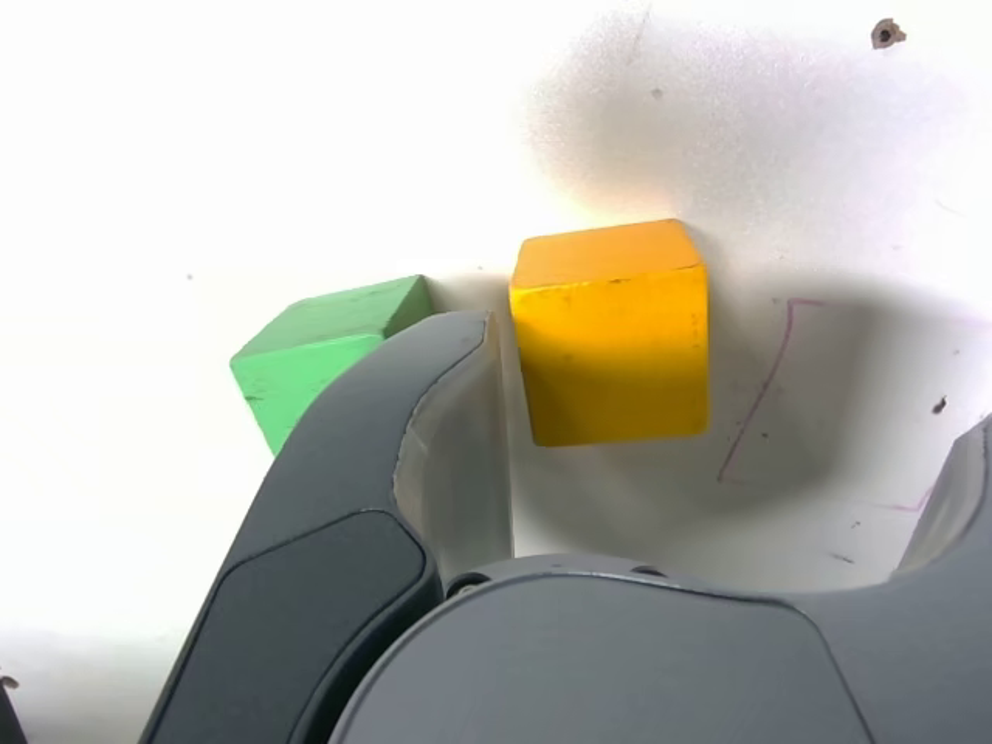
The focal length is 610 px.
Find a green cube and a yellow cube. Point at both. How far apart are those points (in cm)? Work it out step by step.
Green cube: pixel (318, 337), depth: about 14.0 cm
Yellow cube: pixel (608, 303), depth: about 12.5 cm
Gap in the image plane: about 6.4 cm
Depth gap = 14.0 - 12.5 = 1.5 cm
Distance = sqrt(gap in the image plane^2 + depth gap^2) = sqrt(6.4^2 + 1.5^2) = 6.6 cm
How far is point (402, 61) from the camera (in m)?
0.14
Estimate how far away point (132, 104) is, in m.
0.15
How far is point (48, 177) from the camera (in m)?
0.17
